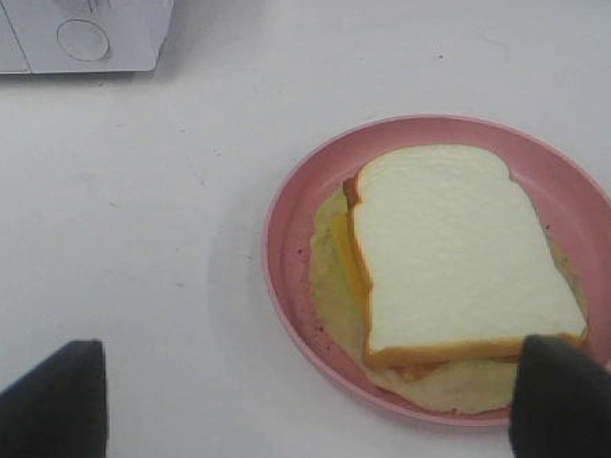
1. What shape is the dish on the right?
Round
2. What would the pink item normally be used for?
Holding or serving food
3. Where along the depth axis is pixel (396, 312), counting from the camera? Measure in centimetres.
By my estimate, pixel (396, 312) is 34.5 cm from the camera.
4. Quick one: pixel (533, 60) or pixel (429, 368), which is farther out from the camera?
Between pixel (429, 368) and pixel (533, 60), the object deeper in the scene is pixel (533, 60).
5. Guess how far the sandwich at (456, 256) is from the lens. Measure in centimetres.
The range from the camera to the sandwich at (456, 256) is 36.1 cm.
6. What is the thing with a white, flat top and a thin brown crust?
It is a slice of white bread on top of a sandwich.
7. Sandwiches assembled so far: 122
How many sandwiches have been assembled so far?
122 sandwiches
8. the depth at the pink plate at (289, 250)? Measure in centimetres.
The range from the camera to the pink plate at (289, 250) is 42.1 cm.
